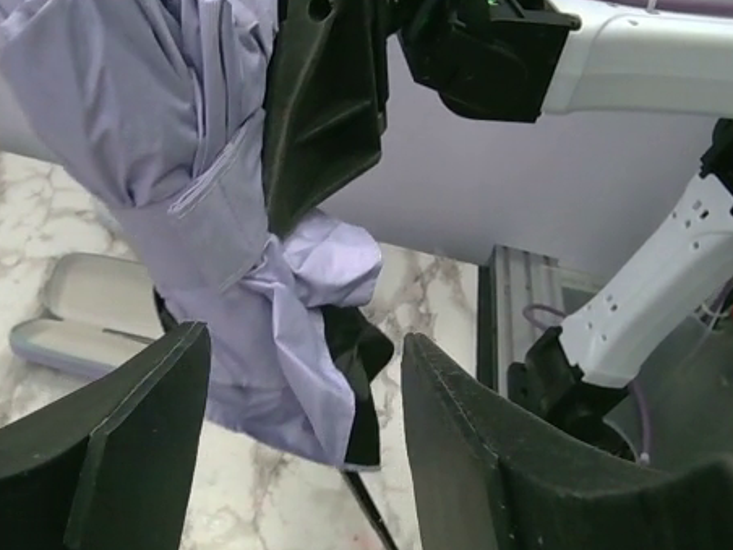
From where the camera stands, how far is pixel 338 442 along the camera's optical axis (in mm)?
187

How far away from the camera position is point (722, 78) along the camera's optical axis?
0.37 metres

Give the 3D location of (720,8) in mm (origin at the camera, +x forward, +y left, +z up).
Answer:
(370, -201, 152)

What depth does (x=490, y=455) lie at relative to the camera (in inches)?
3.09

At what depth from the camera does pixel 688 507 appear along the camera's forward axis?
37mm

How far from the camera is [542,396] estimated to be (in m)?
0.60

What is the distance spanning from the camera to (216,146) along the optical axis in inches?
6.59

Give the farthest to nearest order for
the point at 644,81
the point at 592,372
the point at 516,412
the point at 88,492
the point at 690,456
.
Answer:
the point at 690,456 → the point at 592,372 → the point at 644,81 → the point at 516,412 → the point at 88,492

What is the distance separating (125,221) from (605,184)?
75.5 centimetres

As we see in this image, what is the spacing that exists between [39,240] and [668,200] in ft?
2.60

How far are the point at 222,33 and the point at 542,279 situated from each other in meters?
0.78

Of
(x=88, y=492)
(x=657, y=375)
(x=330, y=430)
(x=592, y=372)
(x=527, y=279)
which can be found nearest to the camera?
(x=88, y=492)

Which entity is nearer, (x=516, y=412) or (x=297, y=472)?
(x=516, y=412)

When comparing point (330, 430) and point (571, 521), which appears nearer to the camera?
point (571, 521)

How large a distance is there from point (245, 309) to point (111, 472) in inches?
4.34

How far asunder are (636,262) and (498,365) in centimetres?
27.2

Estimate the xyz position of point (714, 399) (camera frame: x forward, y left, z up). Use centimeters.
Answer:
(78.4, -41.6, -15.0)

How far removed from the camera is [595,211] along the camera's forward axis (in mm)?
853

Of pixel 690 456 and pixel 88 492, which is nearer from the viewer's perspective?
pixel 88 492

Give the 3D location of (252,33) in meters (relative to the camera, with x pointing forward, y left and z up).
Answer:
(0.179, 0.033, 0.069)

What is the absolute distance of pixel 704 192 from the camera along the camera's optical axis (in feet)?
1.54

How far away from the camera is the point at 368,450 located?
200 millimetres

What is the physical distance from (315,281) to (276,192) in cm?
3.1
